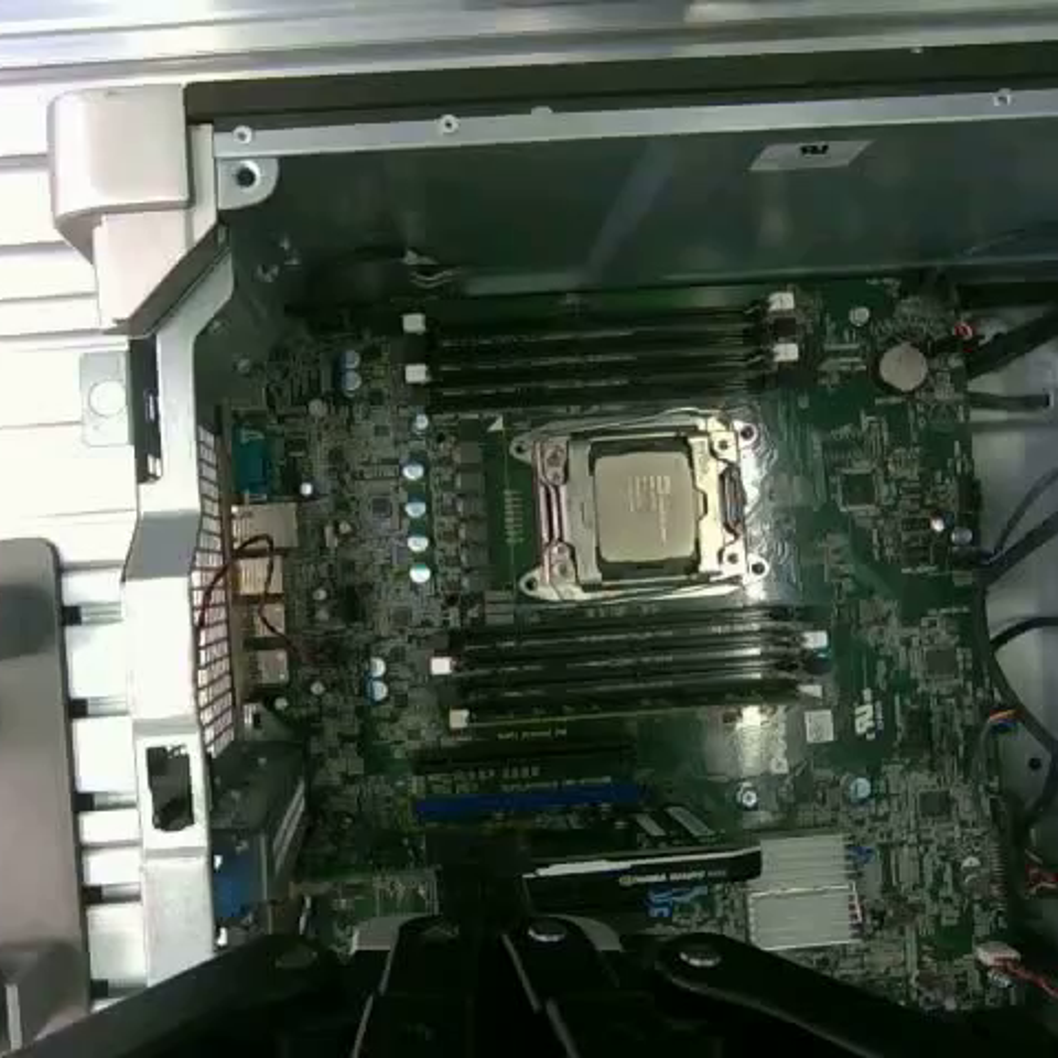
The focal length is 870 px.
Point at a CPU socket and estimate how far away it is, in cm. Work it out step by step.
Pixel: (638, 494)
Edge pixels: (539, 511), (744, 500)
Apparent size = sqrt((744 - 539)**2 + (511 - 500)**2) = 205 px
Physical size ~ 8.4 cm
Depth = focal length * physical size / apparent size = 870 * 8.4 / 205 = 35.6 cm
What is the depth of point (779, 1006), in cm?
9.8
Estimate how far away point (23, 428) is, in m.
0.372
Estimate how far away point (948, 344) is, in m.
0.363
